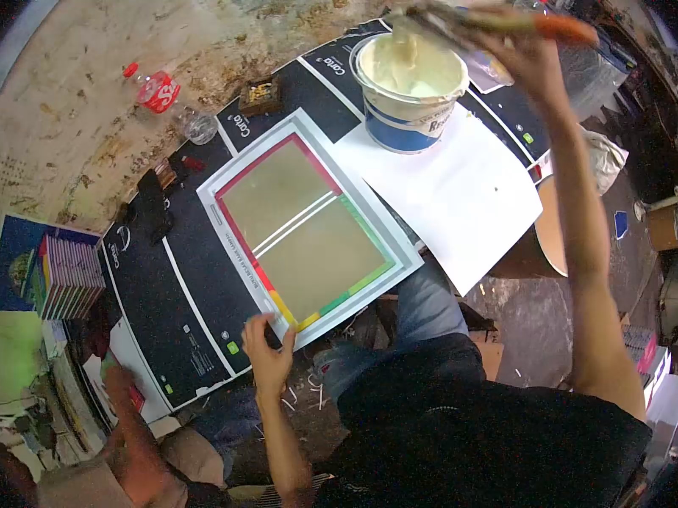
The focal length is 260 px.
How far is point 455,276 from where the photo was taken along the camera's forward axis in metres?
0.502

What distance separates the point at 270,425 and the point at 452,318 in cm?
42.8

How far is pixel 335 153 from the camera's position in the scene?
1.720 ft

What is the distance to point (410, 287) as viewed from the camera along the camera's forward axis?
571 mm

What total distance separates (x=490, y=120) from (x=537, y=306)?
1.236 metres

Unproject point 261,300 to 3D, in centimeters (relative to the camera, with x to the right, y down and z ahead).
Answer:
(-15.9, 9.6, 51.4)

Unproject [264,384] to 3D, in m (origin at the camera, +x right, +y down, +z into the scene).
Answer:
(-0.121, 0.214, 0.374)

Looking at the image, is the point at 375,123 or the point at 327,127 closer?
the point at 375,123

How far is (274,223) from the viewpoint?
0.518m

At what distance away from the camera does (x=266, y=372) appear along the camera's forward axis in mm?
380

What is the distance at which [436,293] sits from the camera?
0.540 metres

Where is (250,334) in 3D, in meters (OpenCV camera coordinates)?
(-0.152, 0.139, 0.412)

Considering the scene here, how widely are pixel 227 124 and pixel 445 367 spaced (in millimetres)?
811

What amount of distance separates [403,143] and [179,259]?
0.584 m

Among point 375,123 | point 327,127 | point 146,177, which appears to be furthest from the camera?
point 146,177

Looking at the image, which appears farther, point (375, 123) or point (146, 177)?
point (146, 177)

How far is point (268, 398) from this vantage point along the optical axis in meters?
0.369

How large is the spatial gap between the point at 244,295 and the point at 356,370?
326mm

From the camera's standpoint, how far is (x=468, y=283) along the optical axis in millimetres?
510

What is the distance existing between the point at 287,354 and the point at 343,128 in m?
0.473

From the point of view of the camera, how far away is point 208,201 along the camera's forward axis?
55.6cm

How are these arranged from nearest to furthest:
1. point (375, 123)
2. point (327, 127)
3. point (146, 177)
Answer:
1. point (375, 123)
2. point (327, 127)
3. point (146, 177)
